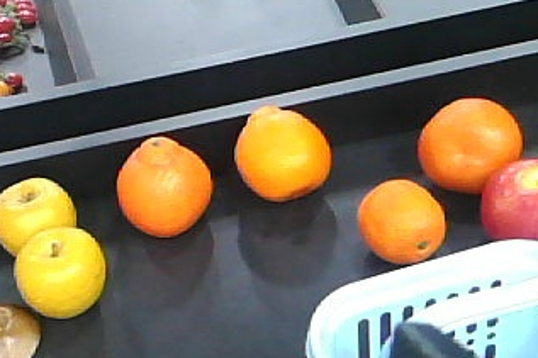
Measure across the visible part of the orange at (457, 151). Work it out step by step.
Physical size ~ 9.1 cm
Edges: (430, 177), (505, 109)
Apparent size = sqrt((505 - 430)**2 + (177 - 109)**2) = 101 px
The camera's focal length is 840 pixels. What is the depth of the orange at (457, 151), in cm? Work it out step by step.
Distance = focal length * physical size / apparent size = 840 * 9.1 / 101 = 75.7 cm
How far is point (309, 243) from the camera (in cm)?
79.4
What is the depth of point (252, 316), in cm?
73.5
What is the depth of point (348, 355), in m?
0.568
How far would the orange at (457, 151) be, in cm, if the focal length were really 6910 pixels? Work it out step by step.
Distance = focal length * physical size / apparent size = 6910 * 9.1 / 101 = 622.6 cm
